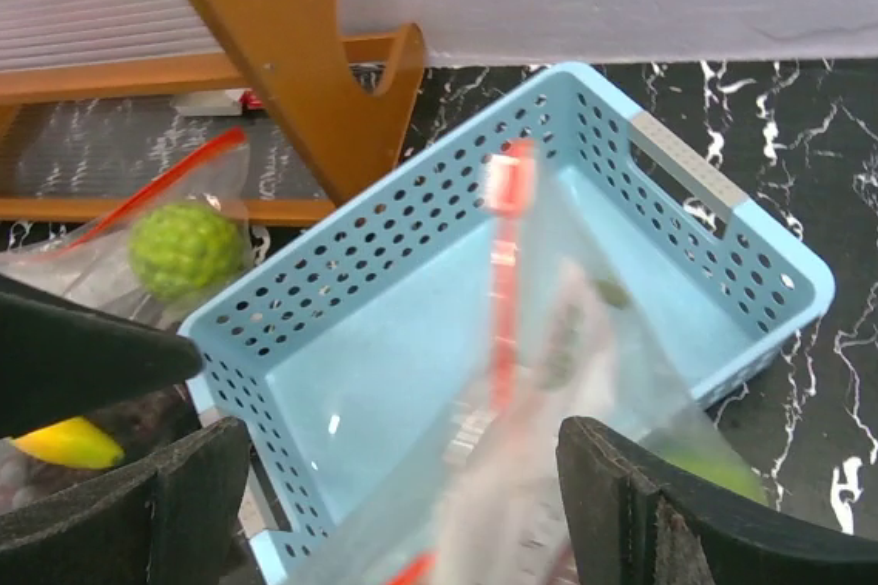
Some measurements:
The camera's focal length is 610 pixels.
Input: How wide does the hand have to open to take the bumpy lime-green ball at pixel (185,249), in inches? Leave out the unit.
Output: 3
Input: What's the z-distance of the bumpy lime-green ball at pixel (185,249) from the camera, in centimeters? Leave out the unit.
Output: 41
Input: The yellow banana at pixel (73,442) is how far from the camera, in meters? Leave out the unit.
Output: 0.37
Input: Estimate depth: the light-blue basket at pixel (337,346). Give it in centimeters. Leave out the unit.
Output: 43
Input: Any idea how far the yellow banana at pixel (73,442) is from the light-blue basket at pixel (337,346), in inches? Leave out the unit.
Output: 7
